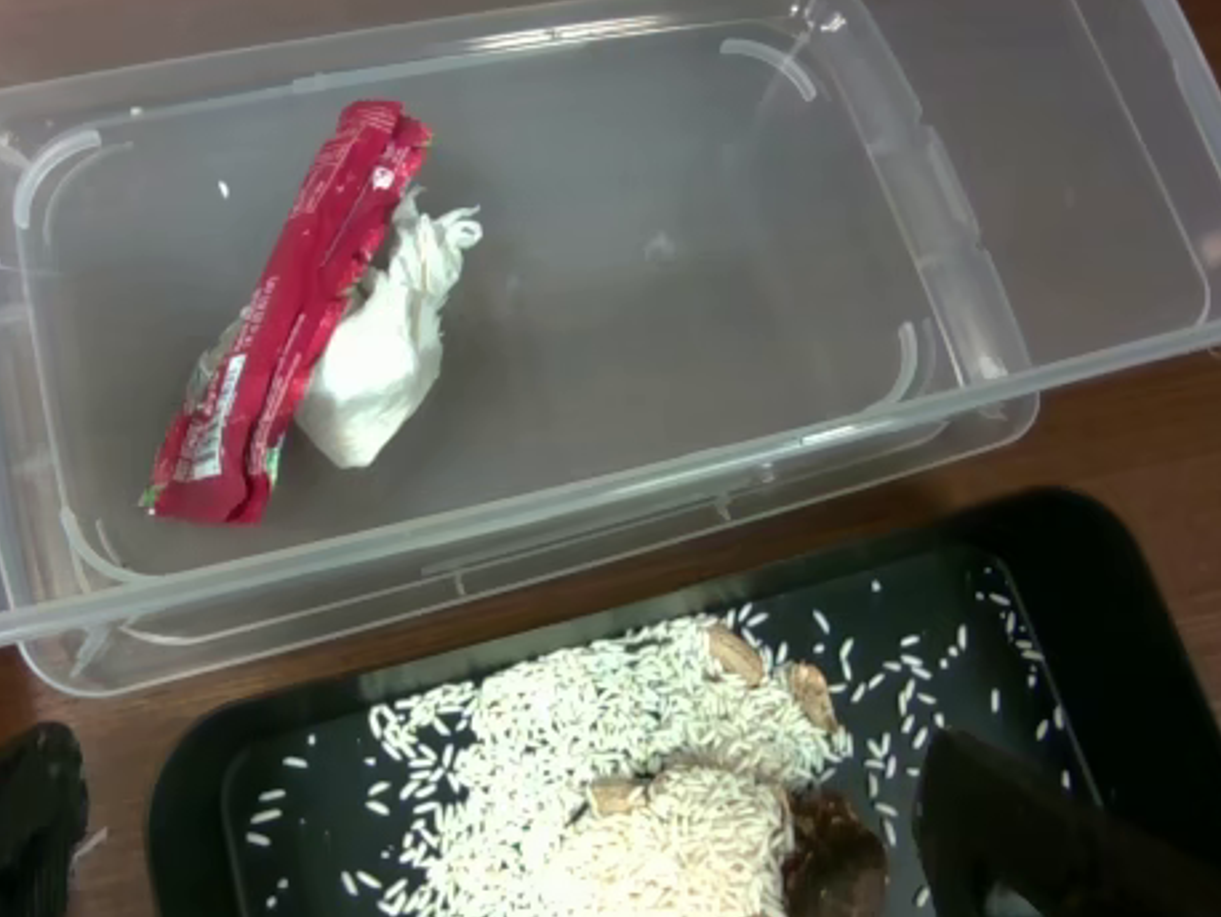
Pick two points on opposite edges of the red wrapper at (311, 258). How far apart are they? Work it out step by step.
True size ≈ 13.0 cm
Opposite edges: (195, 517), (383, 102)
Size in the image = √((383 - 195)² + (517 - 102)²) = 456 px
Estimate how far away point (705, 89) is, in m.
0.31
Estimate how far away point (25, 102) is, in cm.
26.6
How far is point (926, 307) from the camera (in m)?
0.29
